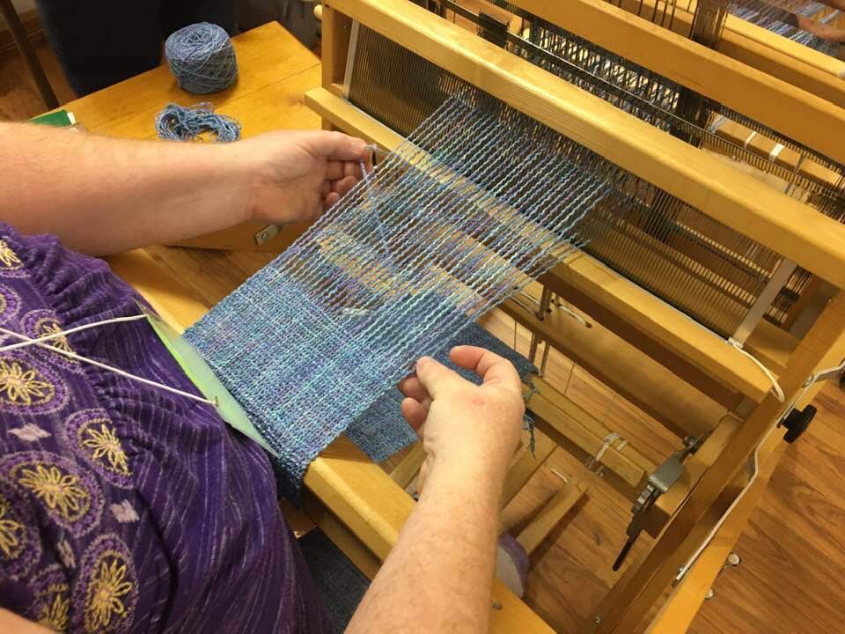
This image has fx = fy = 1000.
Distance of the white cord at pixel (749, 484) from the lens, in inches? 41.4
Distance of the teal yarn at pixel (194, 123) from the lens, in inches? 59.1
Distance of pixel (331, 266) from the lens, in inches? 41.8
Distance of pixel (753, 88) from the lens, in inches? 34.5
Distance of pixel (781, 51) from the lens, in inches? 37.3
Distance of pixel (324, 320) from the lens, in inches? 40.5
Estimate, in the real 3D scene, the distance from the white cord at pixel (749, 484) to the teal yarn at pixel (194, 123). Measure in inches. 37.1
Estimate the real-world distance between pixel (331, 266) and pixel (753, 88). Measure in inches. 17.8
